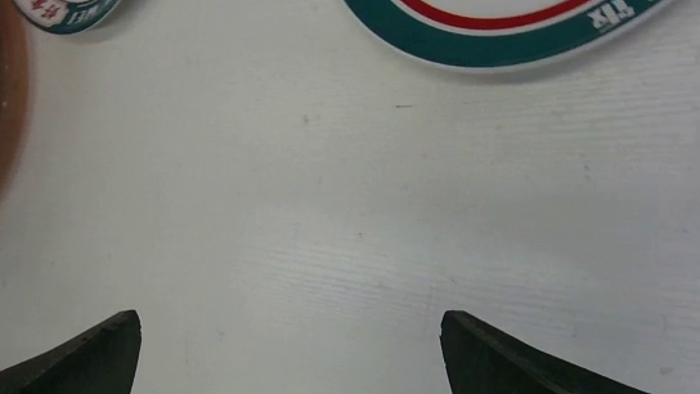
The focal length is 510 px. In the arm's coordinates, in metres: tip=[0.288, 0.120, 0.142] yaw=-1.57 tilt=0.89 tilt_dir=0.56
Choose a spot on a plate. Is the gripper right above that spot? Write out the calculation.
Plate: at (461, 1)
Going straight down, the gripper lands at: (443, 260)
Error right in the picture ≈ 0.009 m
Error up in the picture ≈ 0.130 m
Picture right, in the arm's axes = (cos(yaw), sin(yaw)) = (cos(-1.57), sin(-1.57)) = (0.001, -1.000)
Picture up, in the arm's axes = (-sin(yaw), cos(yaw)) = (1.000, 0.001)
Move = error right × picture right + error up × picture up = 0.009 × (0.001, -1.000) + 0.130 × (1.000, 0.001) = (0.130, -0.009) m
Target = tip + move = (0.288, 0.120) + (0.130, -0.009) = (0.418, 0.111) m
Length of the move = √(0.130² + (-0.009)²) = 0.130 m
Lined up (within 0.02 m)? 0.130 ≥ 0.02, so no
